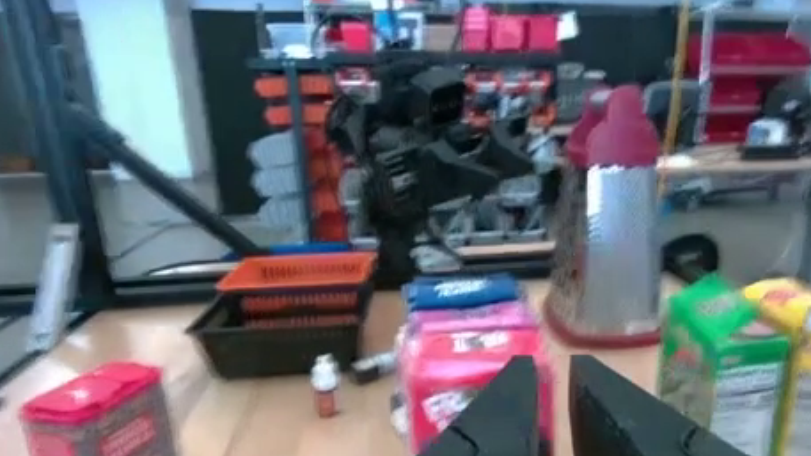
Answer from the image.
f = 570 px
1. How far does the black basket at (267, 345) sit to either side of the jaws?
Best guess: 20.8 centimeters left.
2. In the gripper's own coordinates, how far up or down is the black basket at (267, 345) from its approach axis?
Shift 17.3 centimeters down.
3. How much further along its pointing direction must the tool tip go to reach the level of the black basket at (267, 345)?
Around 35.2 centimeters forward.
